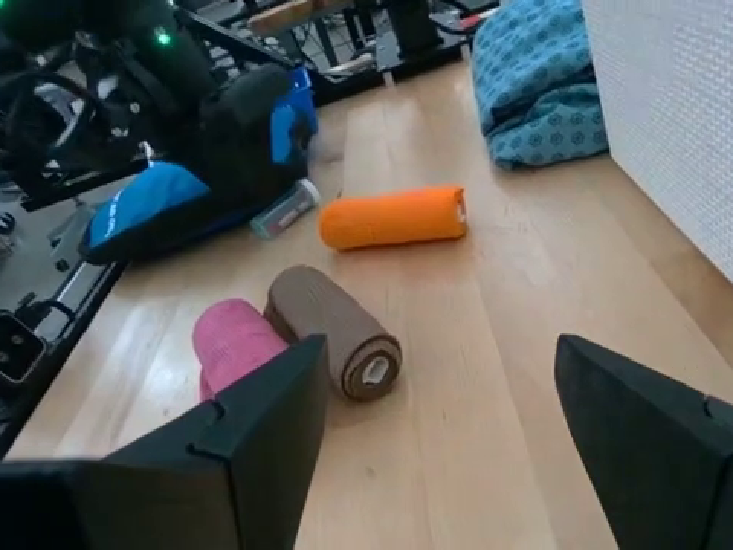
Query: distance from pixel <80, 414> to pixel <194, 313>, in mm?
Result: Close to 100 mm.
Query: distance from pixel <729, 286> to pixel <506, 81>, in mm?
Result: Close to 236 mm.
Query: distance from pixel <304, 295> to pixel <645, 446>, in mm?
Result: Close to 236 mm.
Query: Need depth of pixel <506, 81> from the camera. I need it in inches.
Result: About 15.4 in from the camera.
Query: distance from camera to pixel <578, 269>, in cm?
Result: Its depth is about 28.0 cm.
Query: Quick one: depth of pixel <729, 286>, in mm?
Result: The depth is 233 mm.
